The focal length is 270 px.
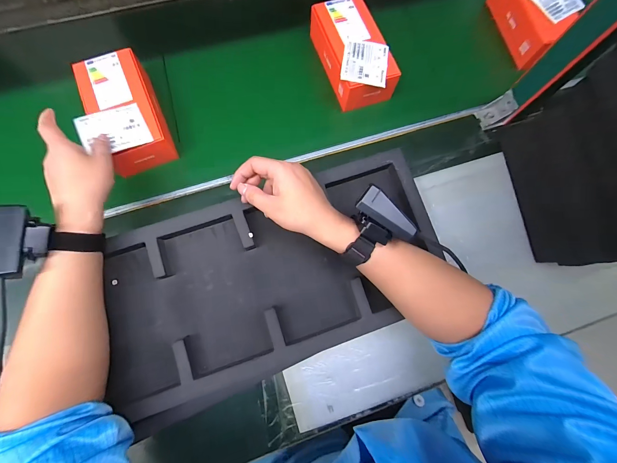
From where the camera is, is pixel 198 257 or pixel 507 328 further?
pixel 198 257

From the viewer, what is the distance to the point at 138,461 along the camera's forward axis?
34.7 cm

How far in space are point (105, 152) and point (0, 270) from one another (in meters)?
0.167

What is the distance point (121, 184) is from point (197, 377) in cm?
32.0

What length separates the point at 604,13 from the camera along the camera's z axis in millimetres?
326

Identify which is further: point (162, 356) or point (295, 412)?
point (295, 412)

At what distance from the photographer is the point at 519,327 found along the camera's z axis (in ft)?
0.882

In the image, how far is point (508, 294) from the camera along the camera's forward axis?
30.5cm

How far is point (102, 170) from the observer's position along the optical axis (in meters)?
0.327

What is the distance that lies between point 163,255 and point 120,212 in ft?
0.445

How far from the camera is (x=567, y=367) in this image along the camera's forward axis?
0.238m

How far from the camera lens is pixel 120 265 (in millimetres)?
359

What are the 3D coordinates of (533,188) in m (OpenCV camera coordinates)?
(0.351, -0.066, 0.421)

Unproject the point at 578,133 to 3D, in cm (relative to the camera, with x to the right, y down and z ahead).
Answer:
(33.3, -12.0, 33.3)

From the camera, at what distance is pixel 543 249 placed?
0.422 m

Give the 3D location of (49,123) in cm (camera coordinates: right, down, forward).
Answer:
(-31.5, -13.1, 32.9)

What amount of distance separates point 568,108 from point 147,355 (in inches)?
24.92

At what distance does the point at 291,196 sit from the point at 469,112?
41.9 cm

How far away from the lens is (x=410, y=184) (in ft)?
1.233

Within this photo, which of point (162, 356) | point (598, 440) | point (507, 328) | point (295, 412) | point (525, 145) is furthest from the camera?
point (525, 145)

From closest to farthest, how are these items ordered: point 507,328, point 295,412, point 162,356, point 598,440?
point 598,440
point 507,328
point 162,356
point 295,412

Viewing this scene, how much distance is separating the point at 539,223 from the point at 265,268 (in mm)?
424

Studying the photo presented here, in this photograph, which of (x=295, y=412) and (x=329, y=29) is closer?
(x=295, y=412)
